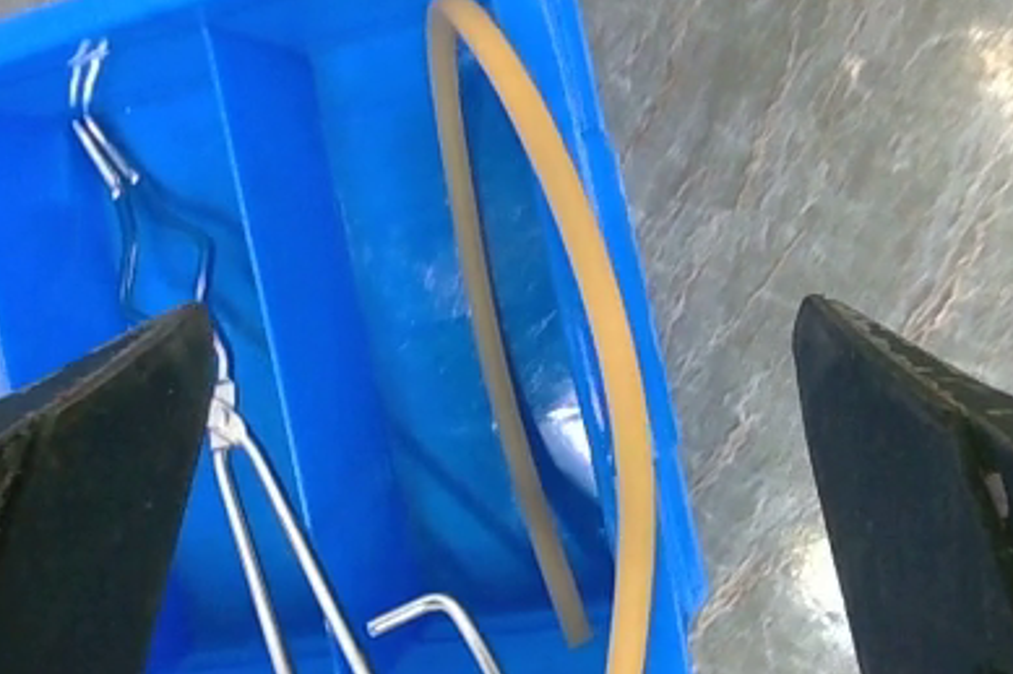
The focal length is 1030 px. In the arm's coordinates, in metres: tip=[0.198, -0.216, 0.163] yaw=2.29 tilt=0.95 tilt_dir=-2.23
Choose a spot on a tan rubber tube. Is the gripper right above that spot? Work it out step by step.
Tan rubber tube: pixel (457, 19)
Going straight down, the gripper lands at: (578, 305)
Error right in the picture ~ -0.029 m
Error up in the picture ~ 0.061 m
Picture right, in the arm's axes = (cos(yaw), sin(yaw)) = (cos(2.29), sin(2.29)) = (-0.659, 0.752)
Picture up, in the arm's axes = (-sin(yaw), cos(yaw)) = (-0.752, -0.659)
Move = error right * picture right + error up * picture up = -0.029 * (-0.659, 0.752) + 0.061 * (-0.752, -0.659) = (-0.027, -0.062) m
Target = tip + move = (0.198, -0.216) + (-0.027, -0.062) = (0.171, -0.278) m
Length of the move = sqrt((-0.027)**2 + (-0.062)**2) = 0.068 m
Lined up (within 0.02 m)? 0.068 >= 0.02, so no
